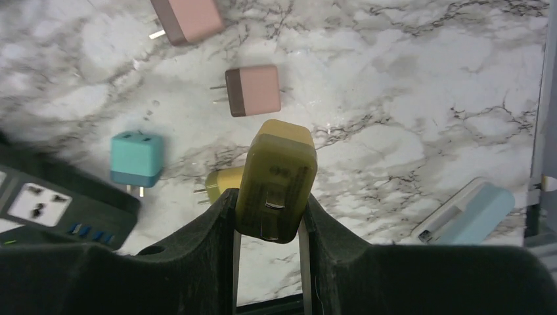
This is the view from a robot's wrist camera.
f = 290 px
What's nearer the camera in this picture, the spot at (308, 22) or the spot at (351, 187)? The spot at (308, 22).
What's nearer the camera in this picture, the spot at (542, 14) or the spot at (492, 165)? The spot at (542, 14).
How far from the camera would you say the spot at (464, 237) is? Approx. 288 mm.
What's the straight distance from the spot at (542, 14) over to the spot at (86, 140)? Approx. 445 mm.
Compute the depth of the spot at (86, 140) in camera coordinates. Approx. 280 mm.
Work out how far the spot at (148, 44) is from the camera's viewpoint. Approx. 251 mm.
